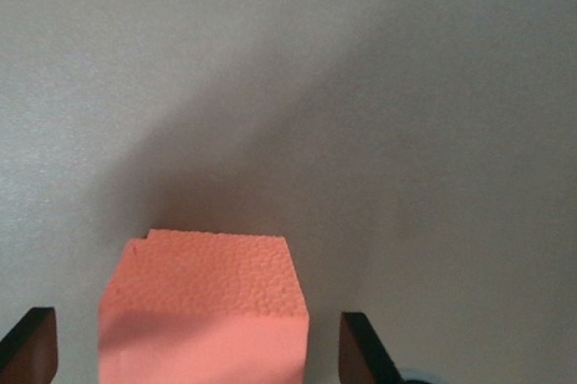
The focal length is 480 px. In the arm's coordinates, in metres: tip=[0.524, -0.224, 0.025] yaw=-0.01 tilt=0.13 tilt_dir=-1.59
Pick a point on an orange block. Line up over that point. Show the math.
Orange block: pixel (204, 313)
Where the gripper would land: (198, 336)
Gap right in the image ≈ 0.005 m
Gap up in the image ≈ 0.025 m
Image right, in the arm's axes = (cos(yaw), sin(yaw)) = (cos(-0.01), sin(-0.01)) = (1.000, -0.010)
Image up, in the arm's axes = (-sin(yaw), cos(yaw)) = (0.010, 1.000)
Move = gap right × image right + gap up × image up = 0.005 × (1.000, -0.010) + 0.025 × (0.010, 1.000) = (0.005, 0.025) m
Goal = tip + move = (0.524, -0.224) + (0.005, 0.025) = (0.529, -0.199) m
Distance to move = √(0.005² + 0.025²) = 0.025 m
Lined up before moving (within 0.02 m)? 0.025 ≥ 0.02, so no
